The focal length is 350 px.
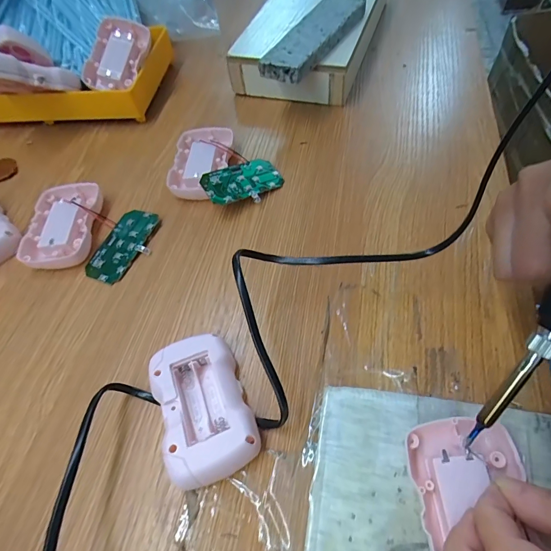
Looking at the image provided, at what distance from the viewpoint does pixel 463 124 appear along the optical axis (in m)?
0.351

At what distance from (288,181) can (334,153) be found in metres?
0.058

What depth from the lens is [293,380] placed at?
0.230 metres

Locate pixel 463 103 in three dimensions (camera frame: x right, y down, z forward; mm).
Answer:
(199, -181, 370)

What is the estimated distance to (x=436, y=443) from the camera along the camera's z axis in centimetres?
19.1

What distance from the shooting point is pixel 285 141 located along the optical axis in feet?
1.223

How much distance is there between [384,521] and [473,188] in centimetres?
26.6

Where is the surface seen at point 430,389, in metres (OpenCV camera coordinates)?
(0.097, 0.071, 0.216)

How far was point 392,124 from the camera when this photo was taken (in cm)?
37.0

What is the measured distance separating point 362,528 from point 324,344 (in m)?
0.106

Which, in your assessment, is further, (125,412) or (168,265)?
(168,265)

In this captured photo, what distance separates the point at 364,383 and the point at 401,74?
14.70 inches

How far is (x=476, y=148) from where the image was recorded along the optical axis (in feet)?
1.078

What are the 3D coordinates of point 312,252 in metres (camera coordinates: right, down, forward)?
(0.030, -0.018, 0.288)

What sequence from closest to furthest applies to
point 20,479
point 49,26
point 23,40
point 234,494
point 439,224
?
point 234,494
point 20,479
point 439,224
point 23,40
point 49,26

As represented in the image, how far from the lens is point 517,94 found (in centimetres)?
80.7

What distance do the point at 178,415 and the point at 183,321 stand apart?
0.075 metres

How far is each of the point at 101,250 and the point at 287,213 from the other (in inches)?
6.44

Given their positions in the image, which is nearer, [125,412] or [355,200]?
[125,412]

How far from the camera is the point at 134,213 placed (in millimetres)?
330

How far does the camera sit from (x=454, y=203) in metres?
0.298

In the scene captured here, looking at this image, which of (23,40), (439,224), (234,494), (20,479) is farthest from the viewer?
(23,40)

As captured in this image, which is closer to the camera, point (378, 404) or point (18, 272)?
point (378, 404)
